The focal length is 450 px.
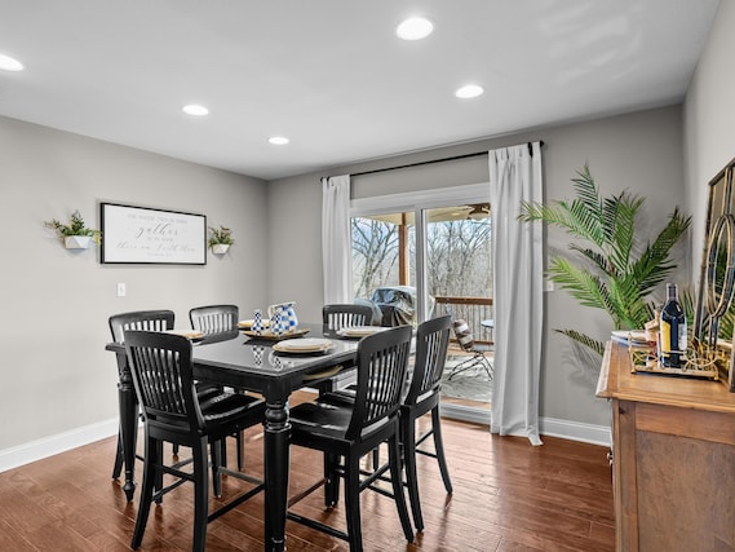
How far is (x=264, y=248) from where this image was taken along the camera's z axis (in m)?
5.05

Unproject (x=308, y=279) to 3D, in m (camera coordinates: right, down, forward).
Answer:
(-0.65, 0.04, 4.82)

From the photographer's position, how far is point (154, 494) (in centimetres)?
235

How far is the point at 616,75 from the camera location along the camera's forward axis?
8.52 ft

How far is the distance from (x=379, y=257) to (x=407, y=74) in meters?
2.16

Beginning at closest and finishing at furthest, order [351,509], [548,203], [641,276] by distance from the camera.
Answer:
[351,509] < [641,276] < [548,203]

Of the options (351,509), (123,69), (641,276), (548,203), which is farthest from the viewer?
(548,203)

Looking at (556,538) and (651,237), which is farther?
(651,237)

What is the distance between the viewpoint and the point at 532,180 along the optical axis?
3.50 meters

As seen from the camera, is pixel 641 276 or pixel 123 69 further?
pixel 641 276

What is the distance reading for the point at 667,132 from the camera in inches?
122

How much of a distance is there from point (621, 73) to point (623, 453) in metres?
2.14

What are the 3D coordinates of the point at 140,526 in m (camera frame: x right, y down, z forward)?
(-1.06, 1.16, 2.03)

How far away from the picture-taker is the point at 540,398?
11.6 feet

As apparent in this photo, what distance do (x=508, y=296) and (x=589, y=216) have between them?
83 centimetres

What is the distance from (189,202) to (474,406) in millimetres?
3237

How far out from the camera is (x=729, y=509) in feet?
4.24

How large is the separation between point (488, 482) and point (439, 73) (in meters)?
2.43

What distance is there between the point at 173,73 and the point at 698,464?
282 centimetres

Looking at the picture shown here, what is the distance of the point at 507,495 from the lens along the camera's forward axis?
2.60m

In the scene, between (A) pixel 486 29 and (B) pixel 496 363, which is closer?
(A) pixel 486 29

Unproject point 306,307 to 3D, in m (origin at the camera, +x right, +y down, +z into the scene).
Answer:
(-0.66, 0.33, 4.80)

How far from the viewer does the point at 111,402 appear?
11.7 ft
